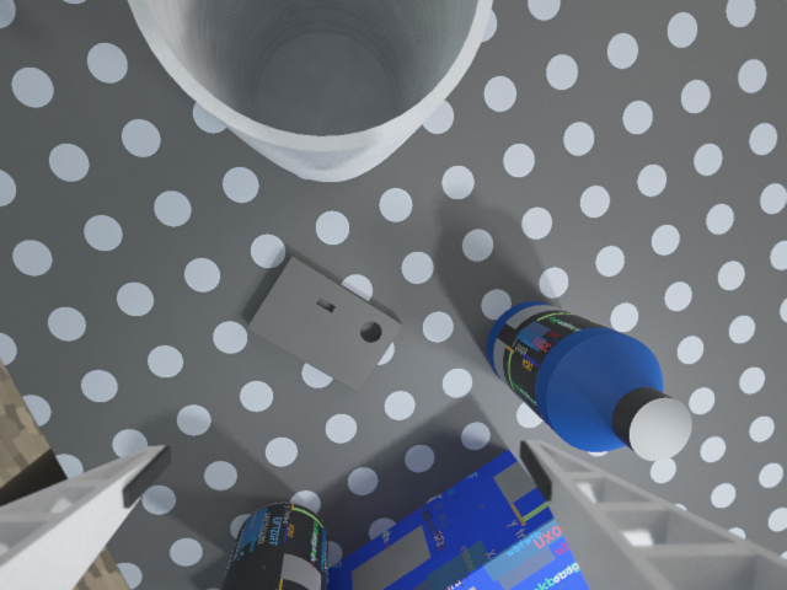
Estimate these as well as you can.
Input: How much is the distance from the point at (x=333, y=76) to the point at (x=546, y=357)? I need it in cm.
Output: 21.3 centimeters
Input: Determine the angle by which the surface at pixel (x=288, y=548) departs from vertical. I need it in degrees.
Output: 0°
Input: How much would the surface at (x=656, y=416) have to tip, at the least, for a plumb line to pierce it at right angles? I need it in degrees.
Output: 0°
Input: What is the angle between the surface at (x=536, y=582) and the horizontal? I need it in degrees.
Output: 0°
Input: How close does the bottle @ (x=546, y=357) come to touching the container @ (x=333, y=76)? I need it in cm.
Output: 13.4 centimeters
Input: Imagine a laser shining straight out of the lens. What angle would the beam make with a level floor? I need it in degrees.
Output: 78°
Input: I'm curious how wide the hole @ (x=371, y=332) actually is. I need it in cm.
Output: 1.5 centimeters
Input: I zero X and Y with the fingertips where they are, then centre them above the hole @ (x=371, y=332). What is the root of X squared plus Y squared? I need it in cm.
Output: 2.8 centimeters
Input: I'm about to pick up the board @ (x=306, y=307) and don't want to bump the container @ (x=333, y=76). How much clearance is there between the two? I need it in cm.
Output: 5.0 centimeters
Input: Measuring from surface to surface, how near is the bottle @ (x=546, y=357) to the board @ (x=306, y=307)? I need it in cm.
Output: 6.5 centimeters
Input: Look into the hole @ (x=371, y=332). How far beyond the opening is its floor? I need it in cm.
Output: 1.0 centimeters
